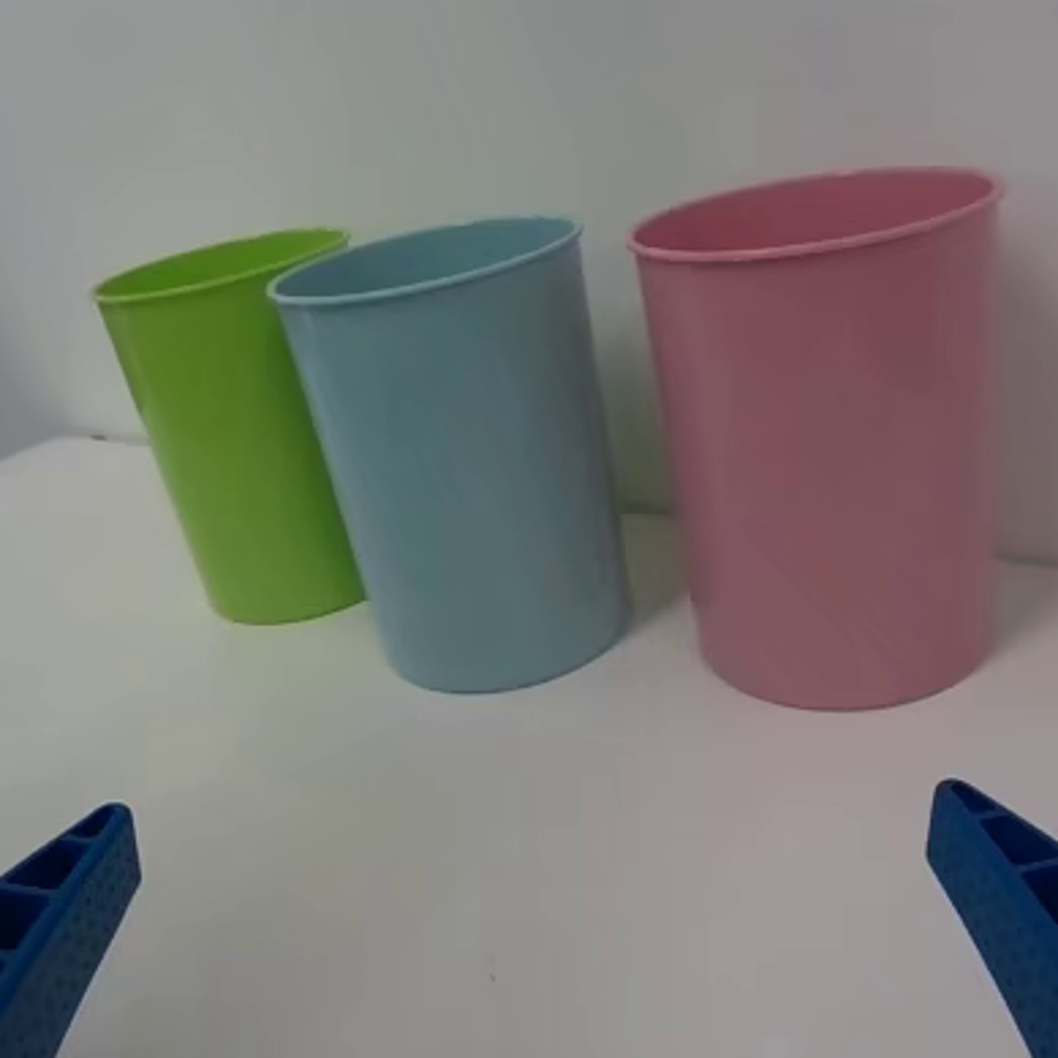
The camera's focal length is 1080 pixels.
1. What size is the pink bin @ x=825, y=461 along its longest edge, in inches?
10.6
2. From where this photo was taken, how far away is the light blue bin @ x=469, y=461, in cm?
52.3
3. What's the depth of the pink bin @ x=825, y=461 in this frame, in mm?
457
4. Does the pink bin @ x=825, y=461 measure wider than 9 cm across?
yes
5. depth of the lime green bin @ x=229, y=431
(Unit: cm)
64.2
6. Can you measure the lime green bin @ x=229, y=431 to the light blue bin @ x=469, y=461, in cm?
19.3
